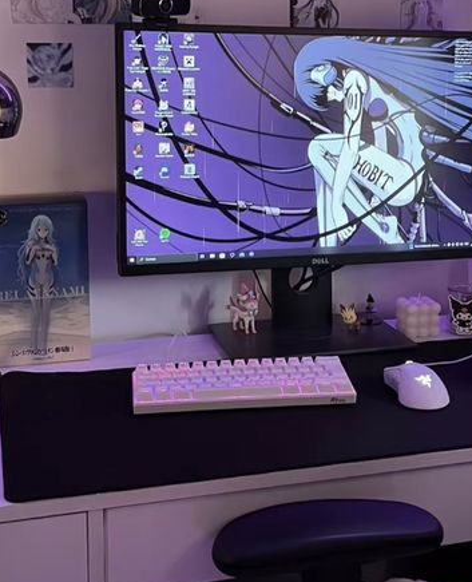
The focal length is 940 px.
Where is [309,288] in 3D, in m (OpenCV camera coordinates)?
(0.13, -0.01, 1.65)

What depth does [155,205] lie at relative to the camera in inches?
58.8

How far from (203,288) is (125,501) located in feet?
2.08

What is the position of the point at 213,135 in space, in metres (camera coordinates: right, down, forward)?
(-0.04, -0.25, 1.49)

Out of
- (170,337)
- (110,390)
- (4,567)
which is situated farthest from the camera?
(170,337)

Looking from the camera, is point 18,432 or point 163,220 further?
point 163,220

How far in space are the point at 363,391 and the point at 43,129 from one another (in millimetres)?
677

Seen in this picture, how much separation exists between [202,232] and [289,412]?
1.18 ft

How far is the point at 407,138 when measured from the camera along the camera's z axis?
1.56 metres

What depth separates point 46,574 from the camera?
1.12 meters

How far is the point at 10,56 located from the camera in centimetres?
152

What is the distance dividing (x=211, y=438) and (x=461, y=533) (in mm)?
355

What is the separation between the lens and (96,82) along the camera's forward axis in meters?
1.57

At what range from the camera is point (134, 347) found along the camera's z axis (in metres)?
1.63

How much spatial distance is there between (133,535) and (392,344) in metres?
0.61

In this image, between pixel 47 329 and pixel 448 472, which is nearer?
pixel 448 472

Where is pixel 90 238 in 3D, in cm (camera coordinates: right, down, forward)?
(-25, -9, 163)

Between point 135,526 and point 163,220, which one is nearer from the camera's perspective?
point 135,526

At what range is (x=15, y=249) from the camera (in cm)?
148

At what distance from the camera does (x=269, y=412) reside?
1.32 meters

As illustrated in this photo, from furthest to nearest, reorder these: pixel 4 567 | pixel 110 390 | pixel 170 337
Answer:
pixel 170 337
pixel 110 390
pixel 4 567

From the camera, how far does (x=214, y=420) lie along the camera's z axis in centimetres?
129

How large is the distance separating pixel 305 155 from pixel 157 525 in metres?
0.66
